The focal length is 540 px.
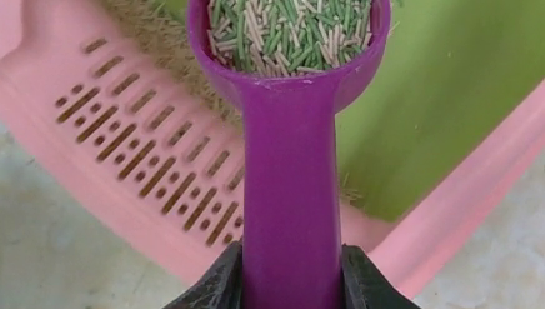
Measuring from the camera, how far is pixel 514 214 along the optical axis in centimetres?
35.4

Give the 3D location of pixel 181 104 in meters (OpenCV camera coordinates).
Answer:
(-0.045, -0.025, 0.278)

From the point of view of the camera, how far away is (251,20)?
0.169 m

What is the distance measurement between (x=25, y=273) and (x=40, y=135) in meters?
0.135

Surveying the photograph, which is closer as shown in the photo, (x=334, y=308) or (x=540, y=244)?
(x=334, y=308)

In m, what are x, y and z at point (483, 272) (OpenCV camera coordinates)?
(0.143, 0.079, 0.352)

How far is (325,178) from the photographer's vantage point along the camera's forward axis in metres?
0.126

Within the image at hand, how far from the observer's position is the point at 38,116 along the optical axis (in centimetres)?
26.9

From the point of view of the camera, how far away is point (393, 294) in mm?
101

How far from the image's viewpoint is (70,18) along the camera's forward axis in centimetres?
27.5

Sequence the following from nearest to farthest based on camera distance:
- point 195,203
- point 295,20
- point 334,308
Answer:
point 334,308
point 295,20
point 195,203

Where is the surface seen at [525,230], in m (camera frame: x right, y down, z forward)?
(0.173, 0.052, 0.353)

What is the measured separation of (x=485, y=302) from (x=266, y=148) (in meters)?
0.283

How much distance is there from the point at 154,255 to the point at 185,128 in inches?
2.58

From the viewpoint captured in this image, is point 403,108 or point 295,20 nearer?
point 295,20

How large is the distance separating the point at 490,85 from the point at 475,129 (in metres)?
0.032

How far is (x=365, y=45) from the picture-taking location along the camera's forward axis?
0.161m

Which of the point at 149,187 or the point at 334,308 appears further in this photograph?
the point at 149,187

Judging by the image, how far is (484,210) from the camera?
0.876ft

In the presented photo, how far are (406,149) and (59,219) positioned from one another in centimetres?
23.4

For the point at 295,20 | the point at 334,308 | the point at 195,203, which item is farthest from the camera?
the point at 195,203

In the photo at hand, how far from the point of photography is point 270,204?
12.4 centimetres

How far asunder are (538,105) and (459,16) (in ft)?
0.502
